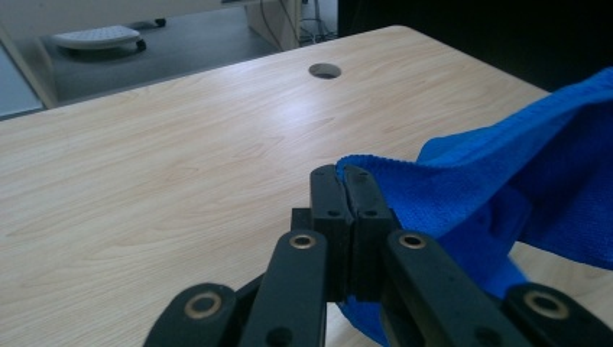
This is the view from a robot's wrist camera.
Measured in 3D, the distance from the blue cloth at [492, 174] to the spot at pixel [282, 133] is 26 centimeters.
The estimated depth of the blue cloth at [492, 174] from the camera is 13 centimeters.
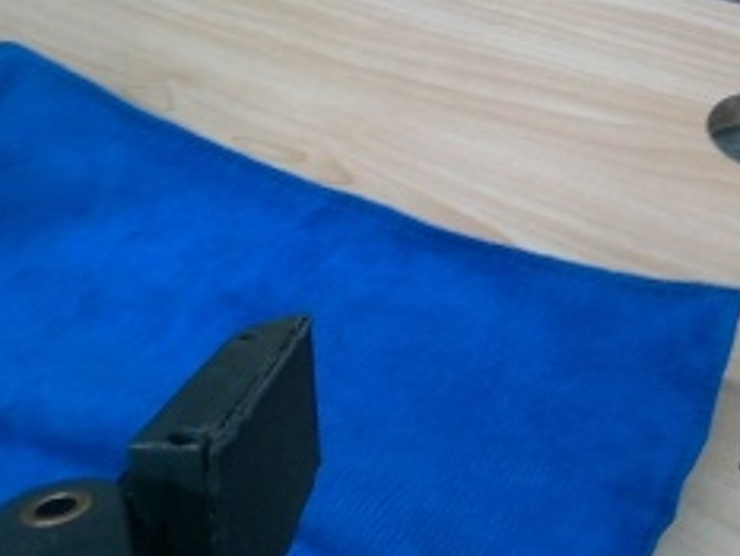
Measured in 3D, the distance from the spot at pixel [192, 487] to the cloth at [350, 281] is 17 centimeters.
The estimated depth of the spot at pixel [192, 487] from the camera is 7 centimeters.
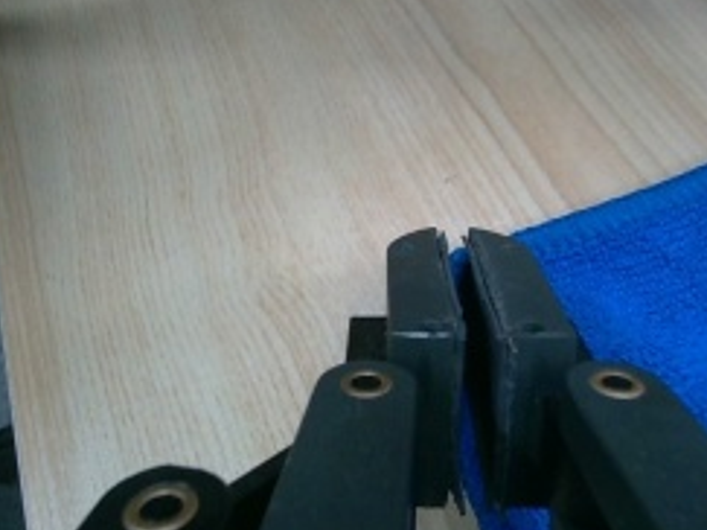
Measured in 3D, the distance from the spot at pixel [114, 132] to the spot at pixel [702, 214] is 13 centimeters.
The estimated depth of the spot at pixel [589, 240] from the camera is 11 centimeters.
